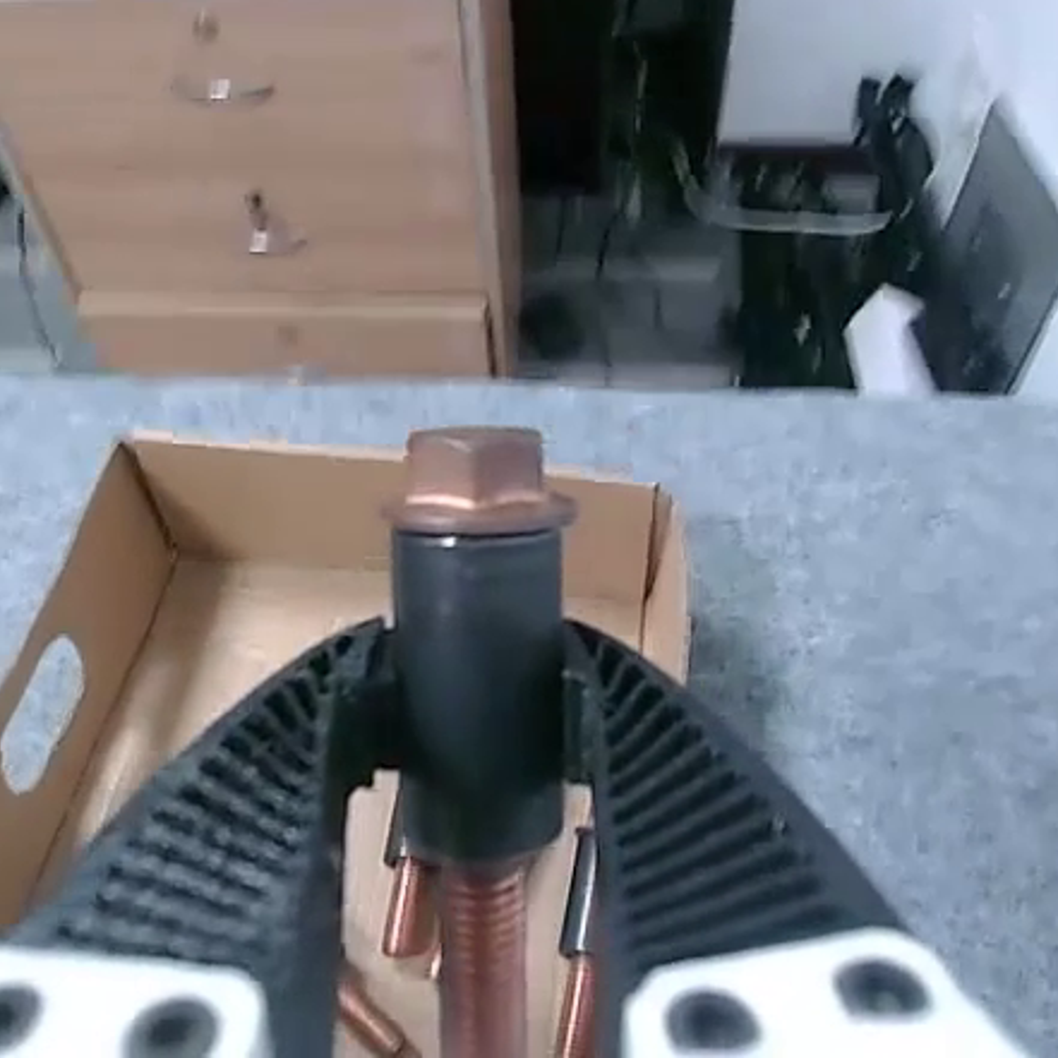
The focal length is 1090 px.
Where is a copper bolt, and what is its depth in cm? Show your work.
Position in the image: (478, 476)
Endpoints: (404, 481), (545, 481)
Size in the image = 545 − 404 = 141 px
True size ≈ 1.6 cm
Distance from the camera = focal length × true size ÷ size in the image = 1090 × 1.6 ÷ 141 = 12.4 cm
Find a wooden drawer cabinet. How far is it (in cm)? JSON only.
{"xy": [224, 123], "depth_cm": 100.2}
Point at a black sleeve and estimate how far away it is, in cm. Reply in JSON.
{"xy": [478, 612], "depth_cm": 11.8}
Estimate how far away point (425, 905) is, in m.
0.32
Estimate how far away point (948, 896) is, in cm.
32.3
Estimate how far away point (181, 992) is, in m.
0.08
